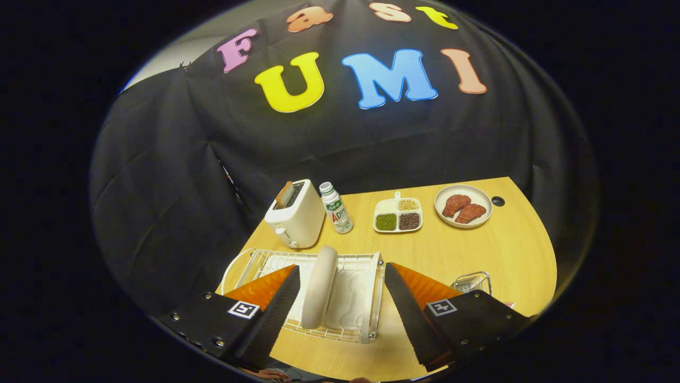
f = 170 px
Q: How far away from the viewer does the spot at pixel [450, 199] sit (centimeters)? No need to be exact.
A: 53 centimeters
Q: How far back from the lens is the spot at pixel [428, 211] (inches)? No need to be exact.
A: 22 inches
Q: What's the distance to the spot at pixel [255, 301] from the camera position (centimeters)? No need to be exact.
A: 8 centimeters
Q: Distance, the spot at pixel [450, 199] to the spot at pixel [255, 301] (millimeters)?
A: 619 millimeters
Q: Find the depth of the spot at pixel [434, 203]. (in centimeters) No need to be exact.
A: 53 centimeters
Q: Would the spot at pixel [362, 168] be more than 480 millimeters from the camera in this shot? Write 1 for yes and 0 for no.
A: 1
